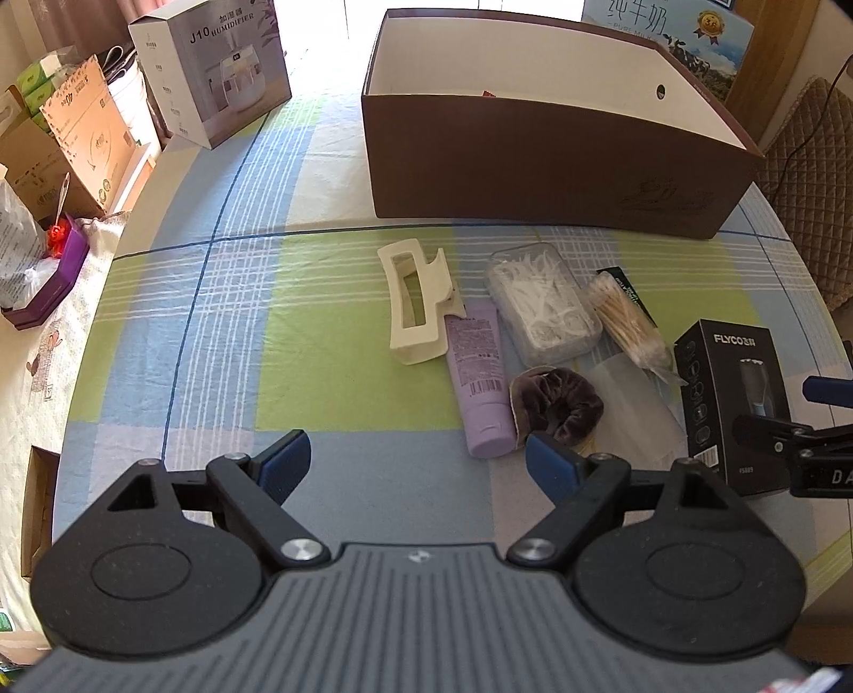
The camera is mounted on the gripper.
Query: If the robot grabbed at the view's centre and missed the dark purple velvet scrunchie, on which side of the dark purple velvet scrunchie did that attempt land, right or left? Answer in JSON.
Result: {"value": "left"}
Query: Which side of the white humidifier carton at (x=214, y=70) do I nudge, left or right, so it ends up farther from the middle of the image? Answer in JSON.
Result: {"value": "right"}
